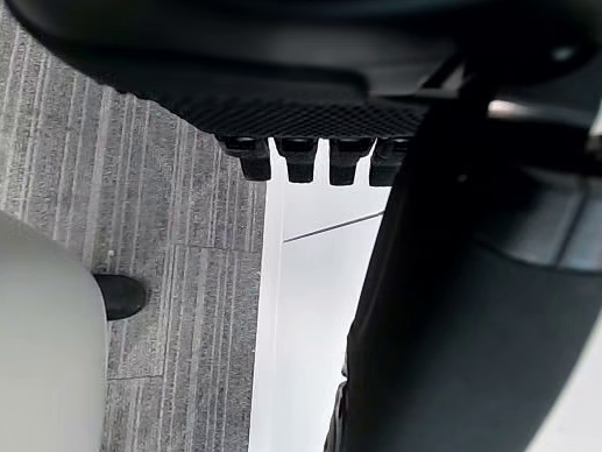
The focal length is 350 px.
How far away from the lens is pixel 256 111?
7.1 cm

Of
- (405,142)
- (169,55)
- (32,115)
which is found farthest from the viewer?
(32,115)

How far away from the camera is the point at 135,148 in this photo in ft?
1.959

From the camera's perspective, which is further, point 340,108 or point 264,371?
point 264,371

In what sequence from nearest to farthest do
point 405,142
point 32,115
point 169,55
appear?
point 169,55 → point 405,142 → point 32,115

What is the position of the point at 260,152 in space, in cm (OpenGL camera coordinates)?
(-1.3, 2.5, -12.0)

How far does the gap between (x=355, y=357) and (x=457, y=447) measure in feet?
0.063

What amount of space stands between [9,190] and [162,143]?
222 mm

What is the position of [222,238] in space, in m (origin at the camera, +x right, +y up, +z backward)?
(-0.137, -0.022, -0.635)

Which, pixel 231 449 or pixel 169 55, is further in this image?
pixel 231 449

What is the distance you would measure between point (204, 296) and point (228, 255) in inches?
3.22

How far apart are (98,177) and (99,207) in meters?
0.048

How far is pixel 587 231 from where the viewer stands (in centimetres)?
3.6

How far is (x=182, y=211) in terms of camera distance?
61.3 cm

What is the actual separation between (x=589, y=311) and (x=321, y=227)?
0.415 metres

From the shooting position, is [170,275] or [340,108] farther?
[170,275]

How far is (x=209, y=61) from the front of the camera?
0.047 m

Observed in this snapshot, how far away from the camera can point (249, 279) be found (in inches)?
25.35

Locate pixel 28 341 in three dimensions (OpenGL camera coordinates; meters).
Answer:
(-0.109, -0.047, -0.145)

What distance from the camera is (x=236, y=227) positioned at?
647 millimetres

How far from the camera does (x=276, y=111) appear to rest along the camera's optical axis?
71mm

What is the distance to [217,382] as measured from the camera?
59.7 cm
